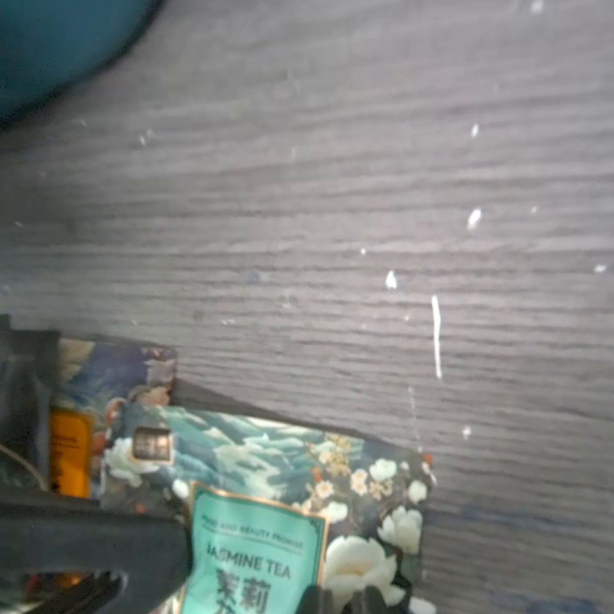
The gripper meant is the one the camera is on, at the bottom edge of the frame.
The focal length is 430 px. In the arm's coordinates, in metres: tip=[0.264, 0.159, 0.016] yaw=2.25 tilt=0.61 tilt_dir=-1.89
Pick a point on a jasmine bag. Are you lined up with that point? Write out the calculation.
Jasmine bag: pixel (251, 552)
Where the gripper would land if it went straight down: (357, 605)
Gap right in the image ~ -0.023 m
Gap up in the image ~ 0.010 m
Image right, in the arm's axes = (cos(yaw), sin(yaw)) = (cos(2.25), sin(2.25)) = (-0.628, 0.778)
Image up, in the arm's axes = (-sin(yaw), cos(yaw)) = (-0.778, -0.628)
Move = gap right * image right + gap up * image up = -0.023 * (-0.628, 0.778) + 0.010 * (-0.778, -0.628) = (0.007, -0.024) m
New position = tip + move = (0.264, 0.159) + (0.007, -0.024) = (0.271, 0.135) m
Distance to move = sqrt(0.007**2 + (-0.024)**2) = 0.025 m
Lined up (within 0.02 m)? 0.025 >= 0.02, so no
